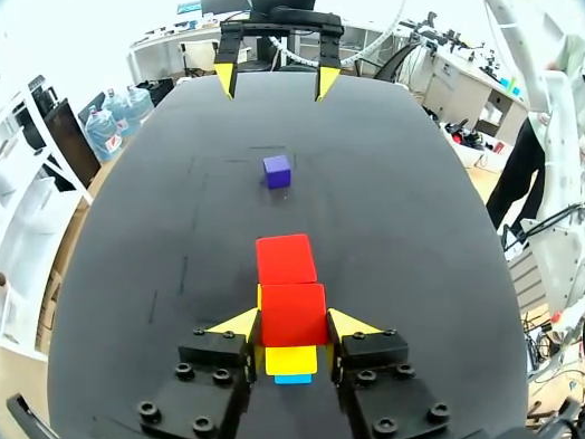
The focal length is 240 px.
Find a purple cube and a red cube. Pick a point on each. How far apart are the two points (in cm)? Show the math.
Purple cube: pixel (278, 175), depth ≈ 30.0 cm
Red cube: pixel (294, 317), depth ≈ 10.4 cm
Gap across the image ≈ 10.7 cm
Depth gap = 30.0 - 10.4 = 19.6 cm
Total distance = √(gap across the image² + depth gap²) = √(10.7² + 19.6²) = 22.3 cm
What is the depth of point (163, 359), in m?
0.185
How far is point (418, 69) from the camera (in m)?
1.831
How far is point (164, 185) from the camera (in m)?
0.315
